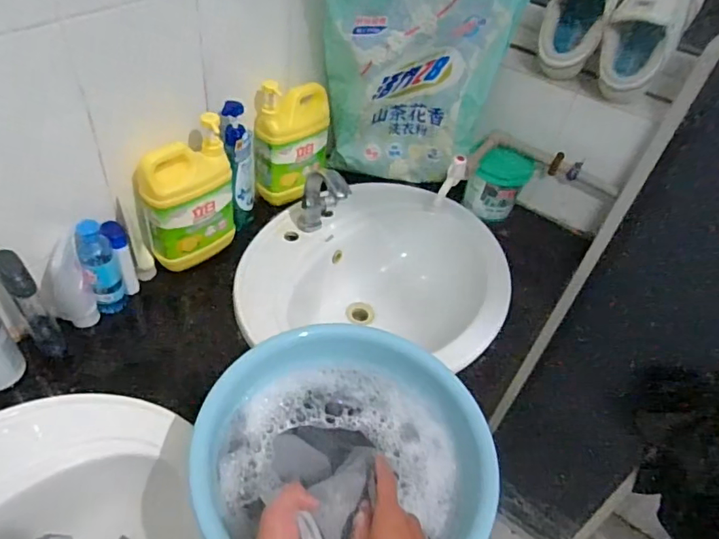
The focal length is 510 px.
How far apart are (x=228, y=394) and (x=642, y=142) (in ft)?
2.753

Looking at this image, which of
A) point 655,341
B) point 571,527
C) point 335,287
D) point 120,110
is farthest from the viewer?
point 571,527

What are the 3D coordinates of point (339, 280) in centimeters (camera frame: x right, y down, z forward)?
(-4.2, 2.4, 100.9)

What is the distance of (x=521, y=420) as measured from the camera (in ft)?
4.610

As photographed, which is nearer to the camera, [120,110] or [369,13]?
[120,110]

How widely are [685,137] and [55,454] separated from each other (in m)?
1.267

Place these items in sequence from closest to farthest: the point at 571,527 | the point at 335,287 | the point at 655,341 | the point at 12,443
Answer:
1. the point at 12,443
2. the point at 335,287
3. the point at 655,341
4. the point at 571,527

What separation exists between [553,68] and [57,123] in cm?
80.2

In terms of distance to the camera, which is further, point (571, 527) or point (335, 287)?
point (571, 527)

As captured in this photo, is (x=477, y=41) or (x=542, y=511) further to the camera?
(x=542, y=511)

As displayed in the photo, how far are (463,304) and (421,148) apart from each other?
0.347 m

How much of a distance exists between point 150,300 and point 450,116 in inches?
26.22

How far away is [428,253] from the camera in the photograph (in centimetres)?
101.7

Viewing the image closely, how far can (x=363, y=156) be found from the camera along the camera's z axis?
1.108 m

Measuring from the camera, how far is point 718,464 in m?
1.045

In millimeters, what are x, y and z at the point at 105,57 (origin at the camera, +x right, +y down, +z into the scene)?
(-325, -270, 651)

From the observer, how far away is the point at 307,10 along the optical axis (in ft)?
2.847

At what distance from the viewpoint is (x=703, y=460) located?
3.497ft

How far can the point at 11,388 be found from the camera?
2.316 feet

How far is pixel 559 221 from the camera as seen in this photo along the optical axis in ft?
3.616

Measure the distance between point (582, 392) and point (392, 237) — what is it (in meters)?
0.663

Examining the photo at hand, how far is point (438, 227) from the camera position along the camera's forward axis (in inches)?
39.91

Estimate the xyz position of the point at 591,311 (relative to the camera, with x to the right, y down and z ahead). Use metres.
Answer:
(0.561, 0.105, 1.271)
